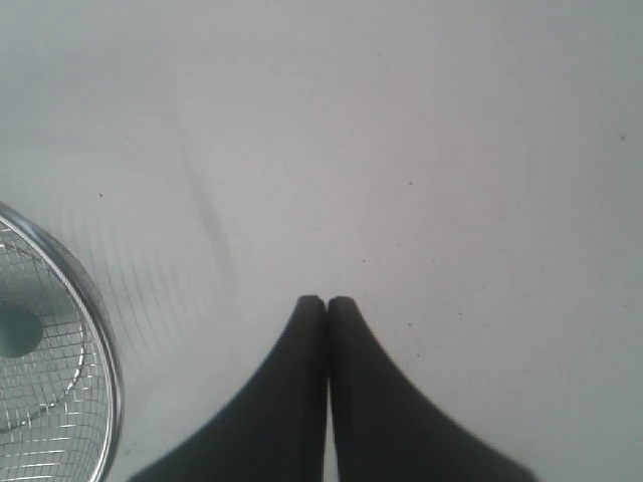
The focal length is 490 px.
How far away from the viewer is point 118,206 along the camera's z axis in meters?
0.265

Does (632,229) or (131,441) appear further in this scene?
(131,441)

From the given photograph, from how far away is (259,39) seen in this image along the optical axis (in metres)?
0.247

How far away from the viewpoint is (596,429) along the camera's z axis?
270 millimetres

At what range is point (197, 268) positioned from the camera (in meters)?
0.268

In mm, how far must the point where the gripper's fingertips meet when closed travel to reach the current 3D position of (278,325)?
155

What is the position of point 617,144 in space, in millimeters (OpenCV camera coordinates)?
(146, -37, 245)

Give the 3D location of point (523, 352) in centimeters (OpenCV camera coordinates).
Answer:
(10.8, 7.1, 26.6)

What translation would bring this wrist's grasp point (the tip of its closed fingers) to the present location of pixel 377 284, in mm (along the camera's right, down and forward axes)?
(29, 1, 144)

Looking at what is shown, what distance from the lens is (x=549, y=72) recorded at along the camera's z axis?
24.2 cm

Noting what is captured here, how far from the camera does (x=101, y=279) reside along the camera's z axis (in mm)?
272

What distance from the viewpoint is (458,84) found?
0.245 m

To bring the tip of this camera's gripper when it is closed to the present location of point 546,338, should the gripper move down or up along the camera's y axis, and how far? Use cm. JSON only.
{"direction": "down", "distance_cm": 3.0}

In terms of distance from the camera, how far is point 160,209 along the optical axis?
0.865ft

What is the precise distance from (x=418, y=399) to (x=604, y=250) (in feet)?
0.723

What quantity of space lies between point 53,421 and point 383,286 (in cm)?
20.4

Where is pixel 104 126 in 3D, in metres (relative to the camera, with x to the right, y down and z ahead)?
(-0.111, -0.048, 0.258)

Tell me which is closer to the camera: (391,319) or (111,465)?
(111,465)

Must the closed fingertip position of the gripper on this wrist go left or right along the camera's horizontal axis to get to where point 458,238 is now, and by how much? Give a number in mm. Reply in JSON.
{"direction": "right", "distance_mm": 70}

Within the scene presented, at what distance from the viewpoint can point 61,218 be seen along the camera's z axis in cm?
26.7

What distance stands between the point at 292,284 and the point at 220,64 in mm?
120

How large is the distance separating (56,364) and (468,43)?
0.910 feet

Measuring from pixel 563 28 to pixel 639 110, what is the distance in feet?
0.180

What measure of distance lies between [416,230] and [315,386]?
0.185 metres

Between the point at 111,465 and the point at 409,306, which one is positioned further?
the point at 409,306
